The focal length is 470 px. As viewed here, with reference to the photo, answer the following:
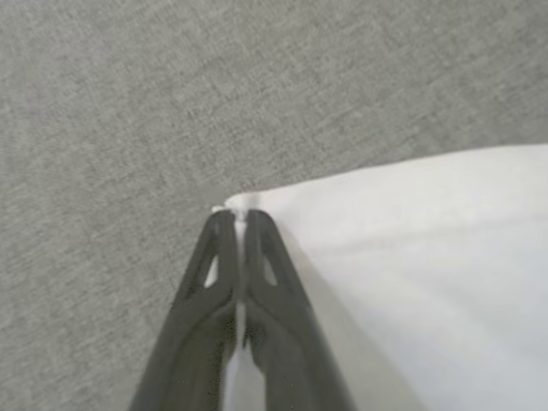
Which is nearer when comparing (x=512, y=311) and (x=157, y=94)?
(x=512, y=311)

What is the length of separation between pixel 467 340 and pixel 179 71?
0.089 meters

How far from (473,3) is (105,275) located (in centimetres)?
10.8

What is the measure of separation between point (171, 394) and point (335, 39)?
0.293 ft

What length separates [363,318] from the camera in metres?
0.096

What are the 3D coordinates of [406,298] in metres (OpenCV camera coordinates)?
(0.026, 0.018, 0.095)

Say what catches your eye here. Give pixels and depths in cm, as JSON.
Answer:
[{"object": "garment", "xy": [537, 298], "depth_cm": 9.0}]

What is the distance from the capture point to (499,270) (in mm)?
93

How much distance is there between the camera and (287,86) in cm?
11.4

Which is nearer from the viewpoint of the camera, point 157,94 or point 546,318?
point 546,318

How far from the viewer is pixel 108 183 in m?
0.114

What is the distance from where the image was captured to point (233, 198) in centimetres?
10.9

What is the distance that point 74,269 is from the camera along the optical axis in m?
0.110

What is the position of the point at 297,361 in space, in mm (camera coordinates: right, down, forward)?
(3, 23, 70)

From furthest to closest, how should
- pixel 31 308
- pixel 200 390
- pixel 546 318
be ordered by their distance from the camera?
pixel 31 308 → pixel 546 318 → pixel 200 390

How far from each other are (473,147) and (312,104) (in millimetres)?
36

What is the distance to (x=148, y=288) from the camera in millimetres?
107

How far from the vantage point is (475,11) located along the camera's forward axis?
113mm
